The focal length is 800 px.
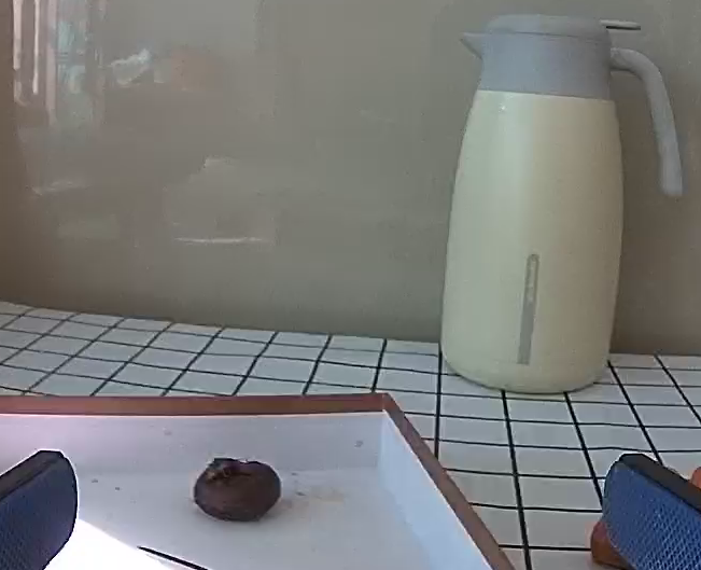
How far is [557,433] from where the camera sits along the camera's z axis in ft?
1.68

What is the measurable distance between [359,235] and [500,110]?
0.652 feet

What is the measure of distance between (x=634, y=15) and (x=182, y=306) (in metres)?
0.48

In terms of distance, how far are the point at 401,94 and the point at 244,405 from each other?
0.35 m

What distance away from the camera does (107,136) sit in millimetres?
719

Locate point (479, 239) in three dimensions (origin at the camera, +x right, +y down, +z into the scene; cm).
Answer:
(9.2, -3.2, 57.1)

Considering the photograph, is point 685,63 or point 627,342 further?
point 627,342

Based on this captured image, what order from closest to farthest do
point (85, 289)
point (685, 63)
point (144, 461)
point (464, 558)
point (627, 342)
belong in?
1. point (464, 558)
2. point (144, 461)
3. point (685, 63)
4. point (627, 342)
5. point (85, 289)

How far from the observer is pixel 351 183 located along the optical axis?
0.70 m

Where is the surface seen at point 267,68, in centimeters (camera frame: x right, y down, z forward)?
(-7.3, -18.9, 68.7)

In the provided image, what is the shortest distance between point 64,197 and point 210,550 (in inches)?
18.92

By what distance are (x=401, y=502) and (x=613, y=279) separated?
0.891 feet

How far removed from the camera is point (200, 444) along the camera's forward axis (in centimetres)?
42.7

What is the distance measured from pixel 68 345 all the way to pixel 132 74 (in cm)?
25.5

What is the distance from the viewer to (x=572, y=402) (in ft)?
1.84

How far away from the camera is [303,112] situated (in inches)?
27.20

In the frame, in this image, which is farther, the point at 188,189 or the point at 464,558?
the point at 188,189

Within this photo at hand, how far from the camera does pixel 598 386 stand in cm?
59.4

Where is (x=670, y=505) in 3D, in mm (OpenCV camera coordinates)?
(49, 34, 113)

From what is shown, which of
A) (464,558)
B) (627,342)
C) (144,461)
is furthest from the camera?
(627,342)

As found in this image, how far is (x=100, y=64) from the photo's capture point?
705 millimetres

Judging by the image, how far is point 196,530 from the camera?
375 mm
